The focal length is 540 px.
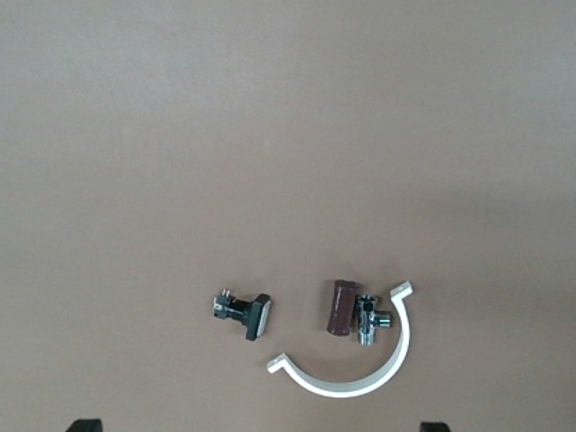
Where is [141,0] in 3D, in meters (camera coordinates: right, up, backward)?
(-0.157, 0.231, -0.591)

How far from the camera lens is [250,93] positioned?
60.1 centimetres

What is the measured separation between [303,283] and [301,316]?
0.04 m

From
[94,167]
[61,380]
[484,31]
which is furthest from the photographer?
[61,380]

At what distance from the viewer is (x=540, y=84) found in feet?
1.91

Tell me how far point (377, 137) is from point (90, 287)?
1.272 feet

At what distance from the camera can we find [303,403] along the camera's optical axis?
66.4 cm

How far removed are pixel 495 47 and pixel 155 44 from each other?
36.7 cm

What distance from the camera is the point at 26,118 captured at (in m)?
0.62

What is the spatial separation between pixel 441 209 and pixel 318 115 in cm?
17.6

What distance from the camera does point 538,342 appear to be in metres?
0.63

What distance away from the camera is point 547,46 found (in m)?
0.57

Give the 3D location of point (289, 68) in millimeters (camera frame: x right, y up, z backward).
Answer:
(2, 160, -594)

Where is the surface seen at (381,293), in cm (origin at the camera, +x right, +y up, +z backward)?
(11.2, -9.2, -63.2)

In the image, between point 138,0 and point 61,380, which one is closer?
point 138,0

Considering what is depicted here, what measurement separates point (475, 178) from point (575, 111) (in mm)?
126

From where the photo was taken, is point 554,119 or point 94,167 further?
point 94,167

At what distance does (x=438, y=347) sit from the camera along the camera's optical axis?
640 mm

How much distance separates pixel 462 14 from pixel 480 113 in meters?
0.10

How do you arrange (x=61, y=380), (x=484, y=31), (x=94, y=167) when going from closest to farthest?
(x=484, y=31), (x=94, y=167), (x=61, y=380)

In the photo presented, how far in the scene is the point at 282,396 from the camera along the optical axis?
66.4 cm

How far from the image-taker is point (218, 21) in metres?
0.59

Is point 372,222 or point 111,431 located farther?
point 111,431
